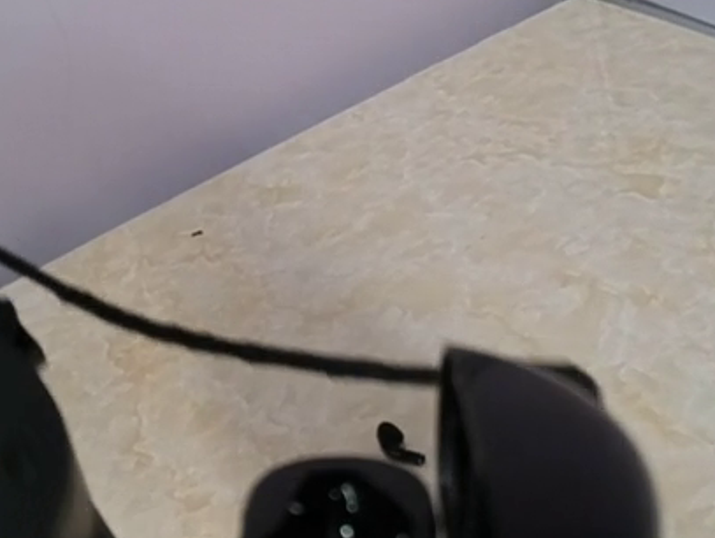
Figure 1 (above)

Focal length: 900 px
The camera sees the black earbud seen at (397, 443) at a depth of 19.6 inches.
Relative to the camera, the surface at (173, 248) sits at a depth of 30.1 inches.
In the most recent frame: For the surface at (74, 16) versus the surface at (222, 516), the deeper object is the surface at (74, 16).
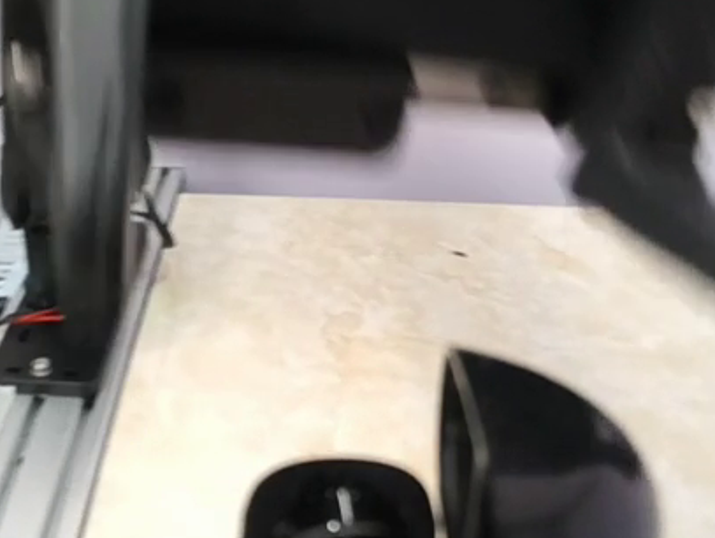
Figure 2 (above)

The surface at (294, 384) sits 21.0 inches from the camera.
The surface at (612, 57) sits 5.9 inches from the camera.
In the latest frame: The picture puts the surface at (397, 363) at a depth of 21.9 inches.
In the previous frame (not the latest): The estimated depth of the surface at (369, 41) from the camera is 35.8 inches.
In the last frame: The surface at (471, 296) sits 24.8 inches from the camera.
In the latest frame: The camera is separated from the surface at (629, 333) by 23.6 inches.
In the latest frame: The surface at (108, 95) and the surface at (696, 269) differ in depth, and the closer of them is the surface at (108, 95).
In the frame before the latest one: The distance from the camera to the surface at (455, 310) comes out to 22.9 inches.
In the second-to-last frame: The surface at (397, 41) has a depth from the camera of 36.3 inches.
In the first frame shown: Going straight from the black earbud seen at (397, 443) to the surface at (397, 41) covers 21.3 inches.
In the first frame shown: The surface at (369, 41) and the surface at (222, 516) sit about 22.2 inches from each other.
